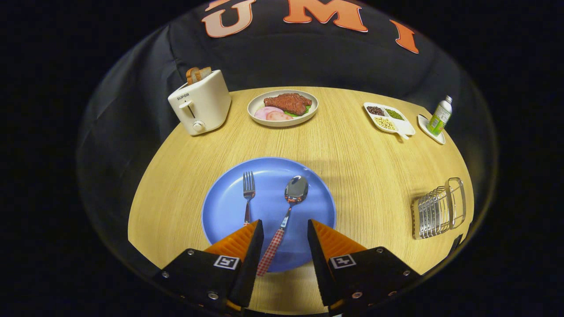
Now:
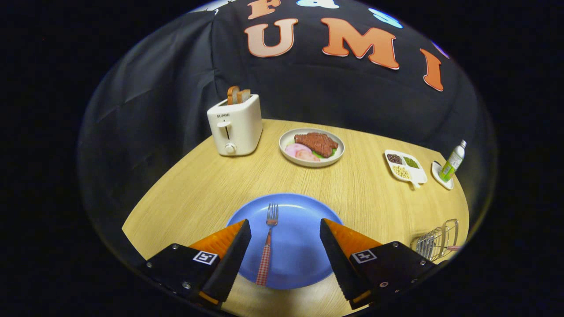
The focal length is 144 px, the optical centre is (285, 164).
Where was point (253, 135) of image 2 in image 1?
[220, 109]
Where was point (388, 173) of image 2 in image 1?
[371, 125]
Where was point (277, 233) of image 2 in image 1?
[256, 204]
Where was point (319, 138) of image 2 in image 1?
[290, 98]
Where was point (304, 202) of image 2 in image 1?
[281, 165]
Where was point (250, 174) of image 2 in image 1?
[222, 147]
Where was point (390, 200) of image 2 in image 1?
[378, 154]
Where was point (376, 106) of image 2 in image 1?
[347, 63]
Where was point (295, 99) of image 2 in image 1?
[260, 66]
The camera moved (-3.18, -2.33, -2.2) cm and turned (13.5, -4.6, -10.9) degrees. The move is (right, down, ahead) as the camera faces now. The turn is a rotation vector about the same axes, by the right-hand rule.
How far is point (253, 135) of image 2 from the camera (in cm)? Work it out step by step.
Match in image 1: (220, 109)
Lens distortion: too large to triangulate
Depth ≈ 40.9 cm
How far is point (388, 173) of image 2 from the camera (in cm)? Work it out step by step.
Match in image 1: (371, 125)
Lens distortion: too large to triangulate
Depth ≈ 34.7 cm
